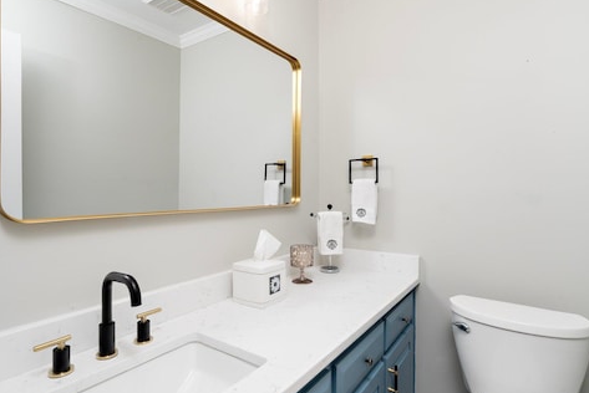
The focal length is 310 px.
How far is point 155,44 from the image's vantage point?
104 centimetres

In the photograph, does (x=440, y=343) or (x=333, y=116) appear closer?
(x=440, y=343)

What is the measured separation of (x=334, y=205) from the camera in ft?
5.97

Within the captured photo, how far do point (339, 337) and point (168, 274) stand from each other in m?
0.59

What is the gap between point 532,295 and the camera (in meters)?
1.31

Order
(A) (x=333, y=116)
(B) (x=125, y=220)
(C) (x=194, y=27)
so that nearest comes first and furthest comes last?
(B) (x=125, y=220) → (C) (x=194, y=27) → (A) (x=333, y=116)

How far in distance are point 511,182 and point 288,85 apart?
1.15m

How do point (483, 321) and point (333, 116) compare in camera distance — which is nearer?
point (483, 321)

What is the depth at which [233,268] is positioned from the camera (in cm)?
121

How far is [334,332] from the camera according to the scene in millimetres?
912

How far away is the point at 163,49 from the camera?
107 centimetres

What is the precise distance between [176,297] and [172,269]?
0.31 ft

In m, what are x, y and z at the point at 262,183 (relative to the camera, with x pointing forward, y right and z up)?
(1.48, -0.15, 0.06)

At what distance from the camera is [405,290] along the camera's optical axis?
1350 millimetres

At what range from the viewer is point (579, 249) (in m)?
1.23

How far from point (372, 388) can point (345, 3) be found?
6.29ft

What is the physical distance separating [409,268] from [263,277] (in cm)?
82

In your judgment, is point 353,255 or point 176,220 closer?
point 176,220

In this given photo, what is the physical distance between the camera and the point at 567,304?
1.25 metres

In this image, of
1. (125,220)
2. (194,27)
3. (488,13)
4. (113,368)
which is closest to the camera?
(113,368)

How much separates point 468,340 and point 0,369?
1.44 meters

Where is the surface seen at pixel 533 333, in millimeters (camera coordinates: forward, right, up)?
(1082, 838, -484)

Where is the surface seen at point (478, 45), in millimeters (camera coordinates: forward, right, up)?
(1438, 848, 694)
